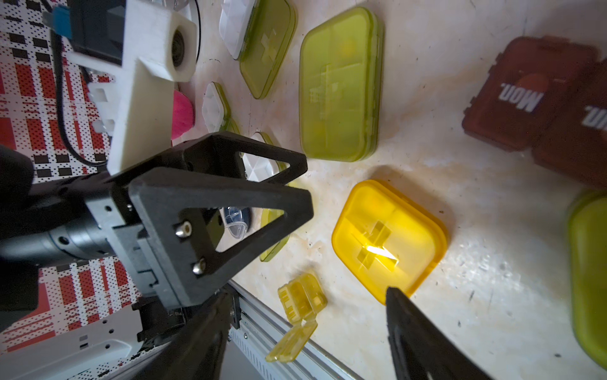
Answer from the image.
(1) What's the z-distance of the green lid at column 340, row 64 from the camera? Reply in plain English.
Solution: The camera's distance to the green lid at column 340, row 64 comes out to 0.155 metres.
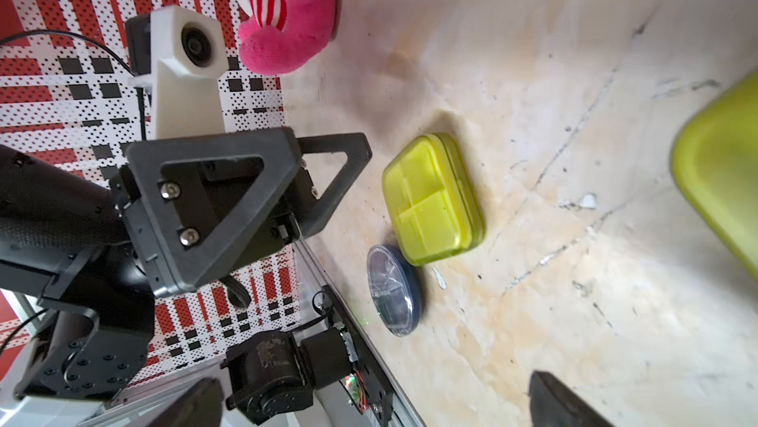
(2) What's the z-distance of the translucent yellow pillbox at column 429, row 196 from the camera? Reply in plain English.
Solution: The camera's distance to the translucent yellow pillbox at column 429, row 196 comes out to 0.189 metres.
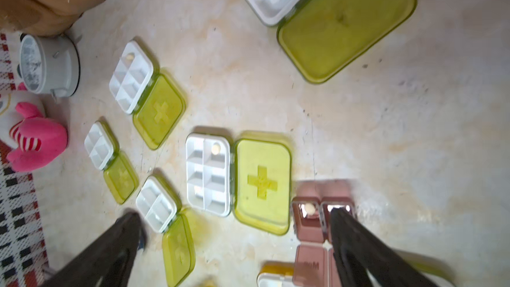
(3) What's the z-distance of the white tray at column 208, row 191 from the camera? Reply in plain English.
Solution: The camera's distance to the white tray at column 208, row 191 comes out to 0.248 metres.
